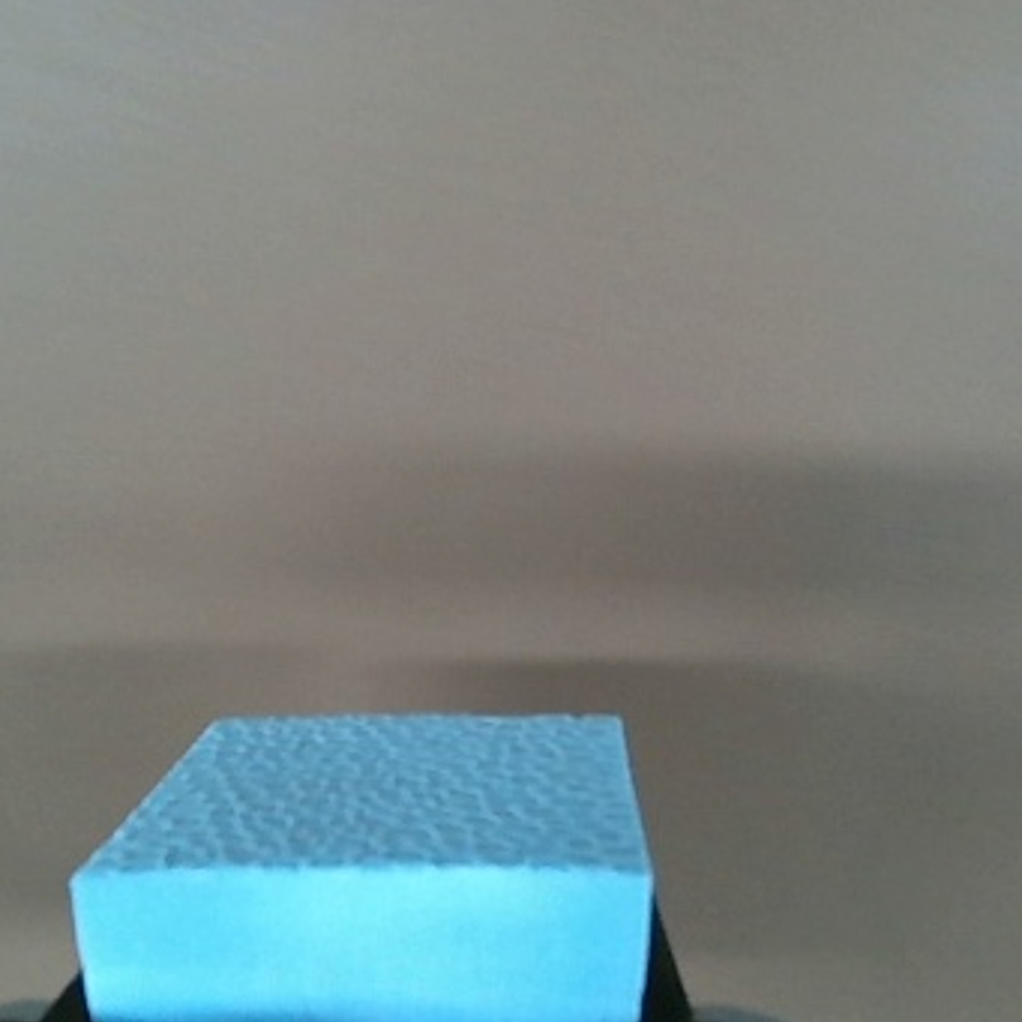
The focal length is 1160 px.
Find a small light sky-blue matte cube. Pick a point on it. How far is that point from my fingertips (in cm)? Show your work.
Where the fingertips would meet: at (404, 945), depth ≈ 16.4 cm
Small light sky-blue matte cube: at (364, 930), depth ≈ 11.5 cm
Ahead = object depth − fingertip depth = 11.5 − 16.4 = -4.9 cm
Right of the fingertips ≈ -0.1 cm
Down from the fingertips ≈ -1.9 cm
Distance = √(ahead² + right² + down²) = √((-4.9)² + (-0.1)² + (-1.9)²) = 5.3 cm
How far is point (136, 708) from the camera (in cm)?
24.3
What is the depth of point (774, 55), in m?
0.222
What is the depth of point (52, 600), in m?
0.237
